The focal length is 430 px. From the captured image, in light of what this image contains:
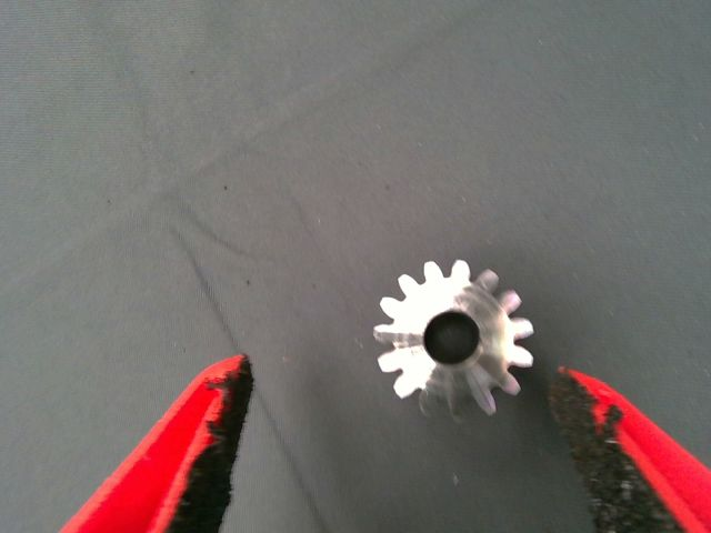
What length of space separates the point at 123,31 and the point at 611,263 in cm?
19.6

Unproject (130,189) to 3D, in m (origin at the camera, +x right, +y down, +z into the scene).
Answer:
(-0.085, -0.030, 0.158)

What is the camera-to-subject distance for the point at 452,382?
11.0 cm

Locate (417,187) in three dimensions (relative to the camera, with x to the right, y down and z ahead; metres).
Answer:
(0.018, -0.028, 0.143)

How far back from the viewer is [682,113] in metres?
0.134

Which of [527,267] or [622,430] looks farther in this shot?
[527,267]

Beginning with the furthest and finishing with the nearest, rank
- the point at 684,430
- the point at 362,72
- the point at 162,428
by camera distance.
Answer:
1. the point at 362,72
2. the point at 684,430
3. the point at 162,428

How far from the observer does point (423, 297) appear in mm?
115

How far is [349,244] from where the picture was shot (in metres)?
0.144

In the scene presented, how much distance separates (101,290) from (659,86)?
20.0 cm

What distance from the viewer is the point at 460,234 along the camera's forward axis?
0.139 m

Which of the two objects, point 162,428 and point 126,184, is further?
point 126,184

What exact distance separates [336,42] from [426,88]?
0.123ft

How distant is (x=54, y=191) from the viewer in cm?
16.2

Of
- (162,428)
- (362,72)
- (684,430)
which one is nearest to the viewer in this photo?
(162,428)

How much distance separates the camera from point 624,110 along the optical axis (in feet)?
0.448

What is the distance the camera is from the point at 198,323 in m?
0.148

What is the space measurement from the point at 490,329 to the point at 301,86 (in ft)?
0.351

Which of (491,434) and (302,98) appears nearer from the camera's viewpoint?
(491,434)

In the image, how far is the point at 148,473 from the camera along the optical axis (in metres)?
0.063

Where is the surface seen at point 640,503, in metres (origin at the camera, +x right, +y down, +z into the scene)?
(0.042, 0.036, 0.065)

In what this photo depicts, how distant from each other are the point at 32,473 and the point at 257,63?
0.543 feet
